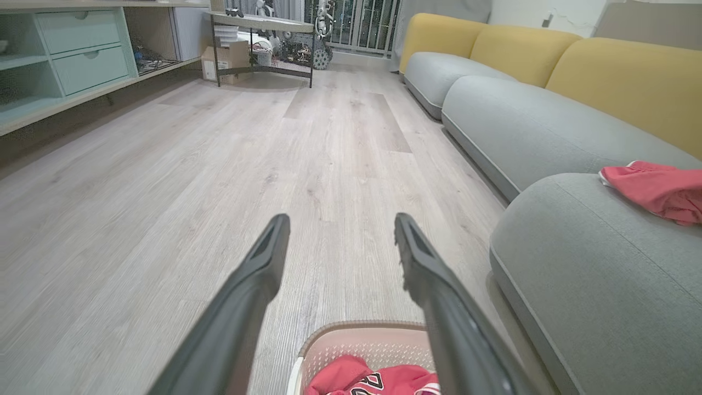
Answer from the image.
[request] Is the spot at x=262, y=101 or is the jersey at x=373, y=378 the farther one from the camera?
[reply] The more distant is the spot at x=262, y=101.
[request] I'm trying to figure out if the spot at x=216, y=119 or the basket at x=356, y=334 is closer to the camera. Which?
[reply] The basket at x=356, y=334 is closest.
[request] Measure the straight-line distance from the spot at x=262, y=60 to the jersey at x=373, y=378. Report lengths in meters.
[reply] I get 2.886 m.
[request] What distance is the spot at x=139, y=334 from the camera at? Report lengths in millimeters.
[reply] Close to 527 mm.
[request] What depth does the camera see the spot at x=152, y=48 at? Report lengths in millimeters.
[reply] The spot at x=152, y=48 sits about 1746 mm away.
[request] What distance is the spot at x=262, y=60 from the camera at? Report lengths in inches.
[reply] Roughly 104.8 in from the viewpoint.
